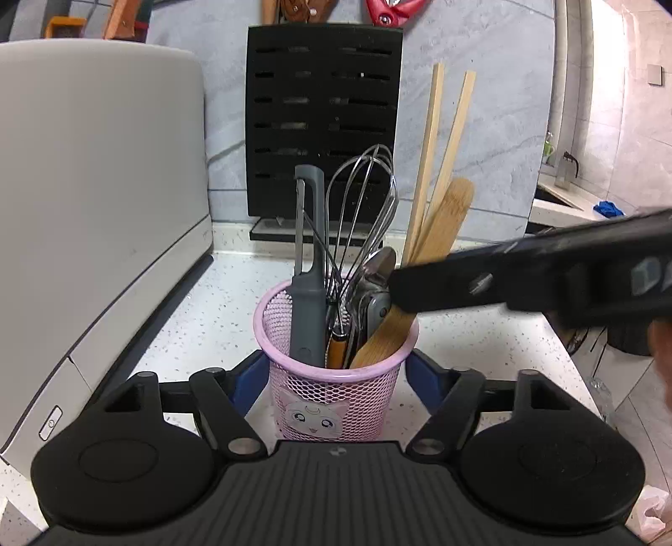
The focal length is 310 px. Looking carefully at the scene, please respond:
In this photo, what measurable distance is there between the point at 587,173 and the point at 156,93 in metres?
1.71

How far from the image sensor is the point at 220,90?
31.8 cm

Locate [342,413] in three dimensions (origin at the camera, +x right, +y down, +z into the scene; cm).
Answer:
(0.2, 6.6, 14.7)

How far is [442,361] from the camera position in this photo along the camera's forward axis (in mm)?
268

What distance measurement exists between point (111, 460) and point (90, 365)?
0.652ft

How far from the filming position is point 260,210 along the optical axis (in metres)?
0.35

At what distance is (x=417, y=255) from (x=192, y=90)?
311mm

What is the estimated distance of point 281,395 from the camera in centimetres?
15.4

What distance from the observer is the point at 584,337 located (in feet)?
3.51

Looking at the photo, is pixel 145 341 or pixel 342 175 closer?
pixel 145 341

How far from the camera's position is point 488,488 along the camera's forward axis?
0.04m

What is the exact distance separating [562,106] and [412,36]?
1.44 meters

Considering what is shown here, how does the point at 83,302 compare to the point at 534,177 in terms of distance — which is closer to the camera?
the point at 83,302

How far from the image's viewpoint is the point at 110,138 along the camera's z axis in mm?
174

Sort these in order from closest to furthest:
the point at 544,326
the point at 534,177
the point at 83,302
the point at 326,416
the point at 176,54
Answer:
the point at 326,416
the point at 83,302
the point at 176,54
the point at 544,326
the point at 534,177

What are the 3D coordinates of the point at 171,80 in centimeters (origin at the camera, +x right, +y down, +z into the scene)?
(-16.5, -19.8, 23.2)

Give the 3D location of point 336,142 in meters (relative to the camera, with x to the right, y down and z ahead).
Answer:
(-0.001, -0.144, 0.305)

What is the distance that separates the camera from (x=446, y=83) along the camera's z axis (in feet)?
0.99

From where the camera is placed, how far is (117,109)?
17.1 centimetres

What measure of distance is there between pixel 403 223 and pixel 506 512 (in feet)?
1.27

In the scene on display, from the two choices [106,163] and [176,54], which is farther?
[176,54]

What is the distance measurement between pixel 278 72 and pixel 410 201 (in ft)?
0.73

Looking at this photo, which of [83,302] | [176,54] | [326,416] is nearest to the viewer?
[326,416]
